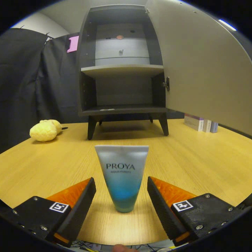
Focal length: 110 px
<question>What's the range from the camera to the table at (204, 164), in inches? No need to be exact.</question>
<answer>~9 inches</answer>
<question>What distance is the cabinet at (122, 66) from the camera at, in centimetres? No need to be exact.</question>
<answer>~37 centimetres</answer>
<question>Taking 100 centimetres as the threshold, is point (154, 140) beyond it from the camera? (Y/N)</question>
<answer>N</answer>
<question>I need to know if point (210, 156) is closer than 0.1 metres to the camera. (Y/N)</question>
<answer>N</answer>
